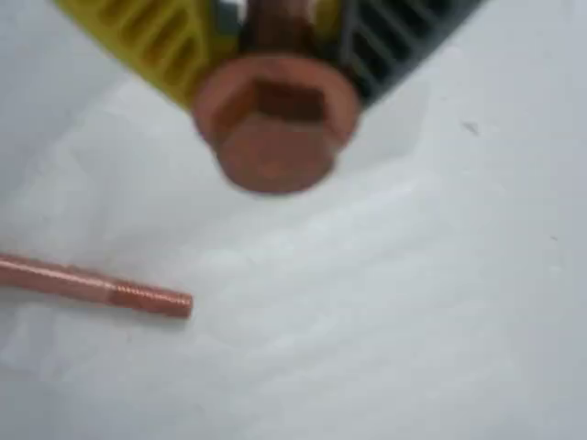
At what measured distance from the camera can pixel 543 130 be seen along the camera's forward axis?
247 millimetres

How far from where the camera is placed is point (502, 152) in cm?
25.4

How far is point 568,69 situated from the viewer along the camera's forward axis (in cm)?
24.2

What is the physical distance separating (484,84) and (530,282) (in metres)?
0.12

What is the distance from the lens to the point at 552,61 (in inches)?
9.58

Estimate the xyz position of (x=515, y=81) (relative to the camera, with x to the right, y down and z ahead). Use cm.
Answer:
(13.8, -8.0, 24.9)

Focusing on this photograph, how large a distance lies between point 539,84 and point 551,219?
0.08 meters

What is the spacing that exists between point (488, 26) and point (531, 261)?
144 mm

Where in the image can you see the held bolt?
[276, 118]

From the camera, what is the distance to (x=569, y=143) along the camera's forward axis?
9.63 inches

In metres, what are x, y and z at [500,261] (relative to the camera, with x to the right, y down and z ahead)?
(0.133, 0.029, 0.258)

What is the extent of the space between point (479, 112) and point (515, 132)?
0.02 metres

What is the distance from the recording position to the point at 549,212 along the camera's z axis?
0.25 metres

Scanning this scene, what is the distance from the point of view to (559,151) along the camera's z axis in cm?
24.6

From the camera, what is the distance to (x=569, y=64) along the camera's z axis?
241 millimetres
